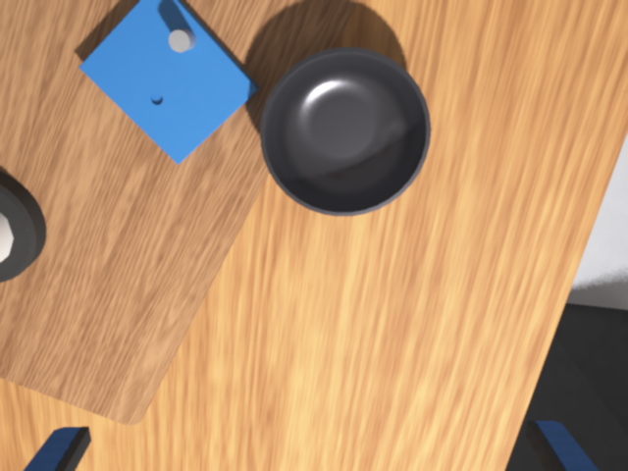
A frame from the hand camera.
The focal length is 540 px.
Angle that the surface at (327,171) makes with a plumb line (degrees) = 62
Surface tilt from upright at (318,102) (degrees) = 90
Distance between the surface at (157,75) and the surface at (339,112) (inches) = 5
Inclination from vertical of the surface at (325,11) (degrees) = 90
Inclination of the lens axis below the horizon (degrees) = 66
